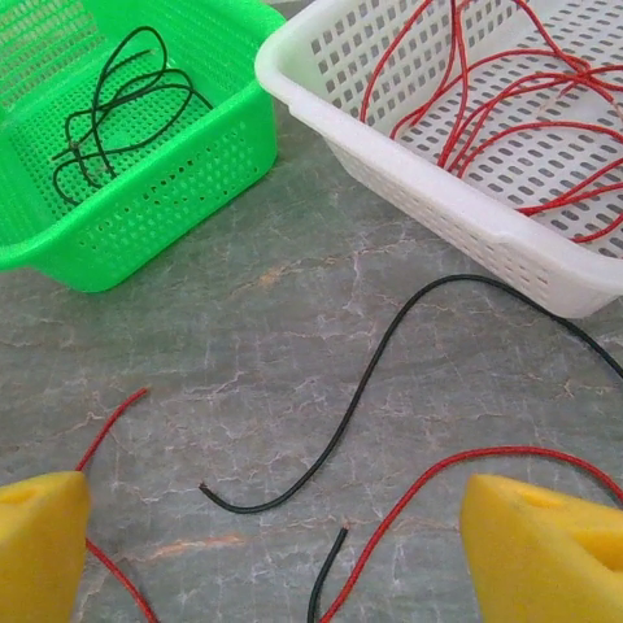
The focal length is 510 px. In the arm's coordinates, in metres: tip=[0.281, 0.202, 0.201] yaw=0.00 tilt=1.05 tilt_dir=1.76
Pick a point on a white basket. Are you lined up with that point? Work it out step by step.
White basket: pixel (426, 195)
Where the gripper would land if lowered straight down: (392, 576)
Offset right in the image ~ 0.044 m
Offset up in the image ~ 0.142 m
Image right, in the arm's axes = (cos(yaw), sin(yaw)) = (cos(0.00), sin(0.00)) = (1.000, 0.000)
Image up, in the arm's axes = (-sin(yaw), cos(yaw)) = (0.000, 1.000)
Move = offset right * image right + offset up * image up = 0.044 * (1.000, 0.000) + 0.142 * (0.000, 1.000) = (0.044, 0.142) m
Goal = tip + move = (0.281, 0.202) + (0.044, 0.142) = (0.325, 0.344) m
Length of the move = sqrt(0.044**2 + 0.142**2) = 0.149 m
Lined up (within 0.02 m)? 0.149 >= 0.02, so no
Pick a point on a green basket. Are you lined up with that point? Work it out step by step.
Green basket: pixel (179, 208)
Where the gripper would land if lowered straight down: (392, 576)
Offset right in the image ~ -0.115 m
Offset up in the image ~ 0.231 m
Image right, in the arm's axes = (cos(yaw), sin(yaw)) = (cos(0.00), sin(0.00)) = (1.000, 0.000)
Image up, in the arm's axes = (-sin(yaw), cos(yaw)) = (0.000, 1.000)
Move = offset right * image right + offset up * image up = -0.115 * (1.000, 0.000) + 0.231 * (0.000, 1.000) = (-0.115, 0.231) m
Goal = tip + move = (0.281, 0.202) + (-0.115, 0.231) = (0.166, 0.433) m
Length of the move = sqrt((-0.115)**2 + 0.231**2) = 0.258 m
Lined up (within 0.02 m)? 0.258 >= 0.02, so no
